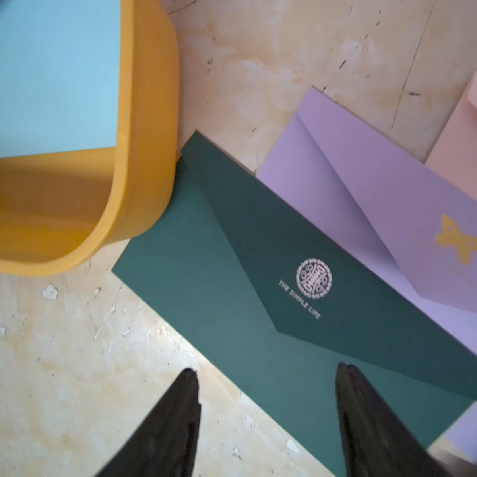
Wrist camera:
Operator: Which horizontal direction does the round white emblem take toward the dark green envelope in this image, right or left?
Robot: left
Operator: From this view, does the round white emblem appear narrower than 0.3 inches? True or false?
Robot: false
